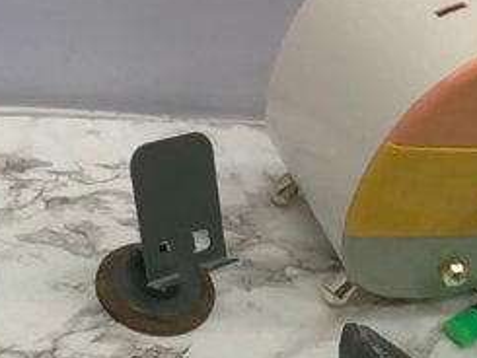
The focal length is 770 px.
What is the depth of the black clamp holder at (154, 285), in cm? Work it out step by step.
True size ~ 15.1 cm
Edges: (145, 331), (204, 135)
Size in the image = sqrt((204 - 145)**2 + (331 - 135)**2) = 205 px
Distance = focal length * true size / size in the image = 770 * 15.1 / 205 = 56.7 cm
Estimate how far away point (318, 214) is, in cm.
59.8
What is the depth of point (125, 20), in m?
0.702
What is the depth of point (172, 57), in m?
0.741
